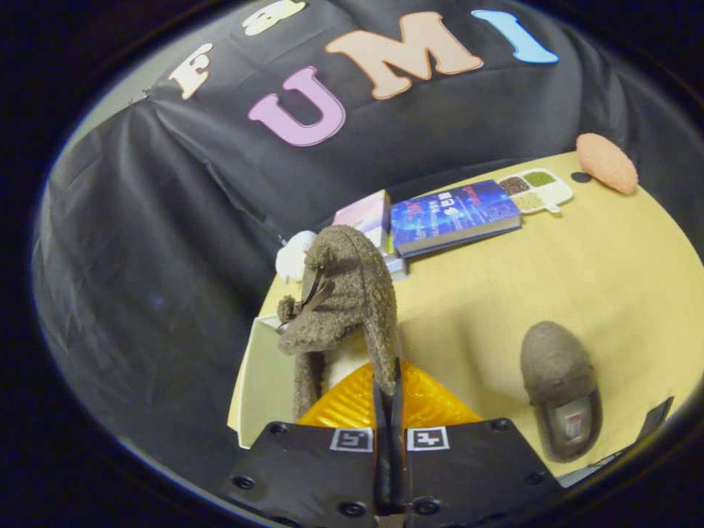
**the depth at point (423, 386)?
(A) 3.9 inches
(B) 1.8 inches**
A

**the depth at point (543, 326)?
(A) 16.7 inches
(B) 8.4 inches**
B

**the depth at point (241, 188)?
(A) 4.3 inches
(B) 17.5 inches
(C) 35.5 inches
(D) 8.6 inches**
C

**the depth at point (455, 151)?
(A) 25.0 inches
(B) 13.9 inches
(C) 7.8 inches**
A

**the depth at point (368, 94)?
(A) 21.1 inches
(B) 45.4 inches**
A

